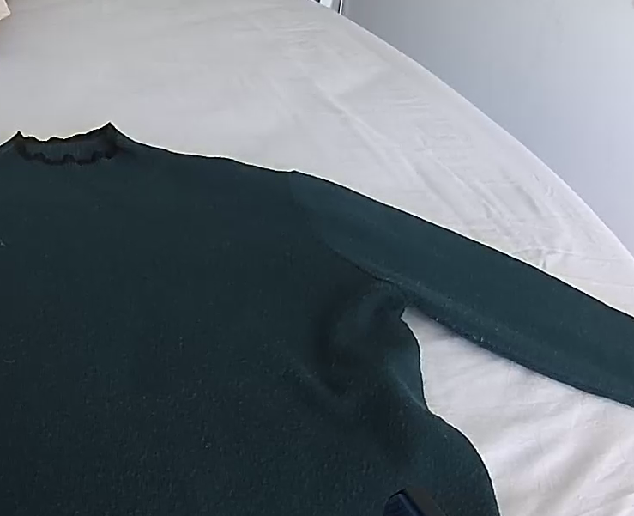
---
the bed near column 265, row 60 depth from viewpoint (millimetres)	809
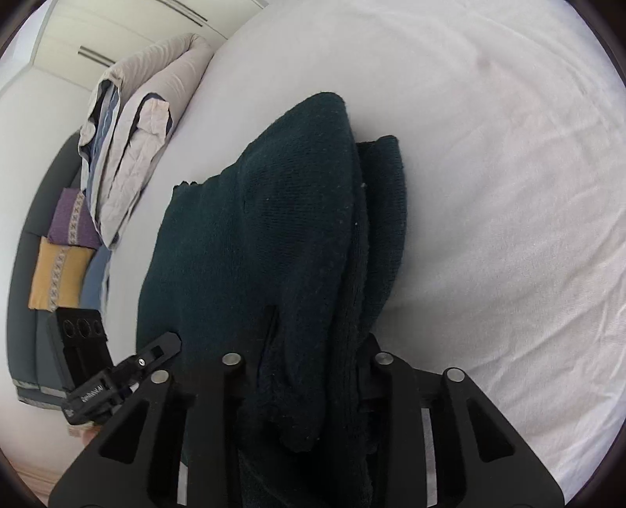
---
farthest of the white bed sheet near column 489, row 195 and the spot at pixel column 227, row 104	spot at pixel column 227, row 104
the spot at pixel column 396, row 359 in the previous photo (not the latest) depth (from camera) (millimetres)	353
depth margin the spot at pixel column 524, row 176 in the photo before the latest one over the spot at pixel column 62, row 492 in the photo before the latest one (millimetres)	459
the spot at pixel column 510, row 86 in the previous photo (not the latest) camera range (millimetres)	1739
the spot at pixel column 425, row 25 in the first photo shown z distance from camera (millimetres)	2064
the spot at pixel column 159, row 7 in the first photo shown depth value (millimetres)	1005
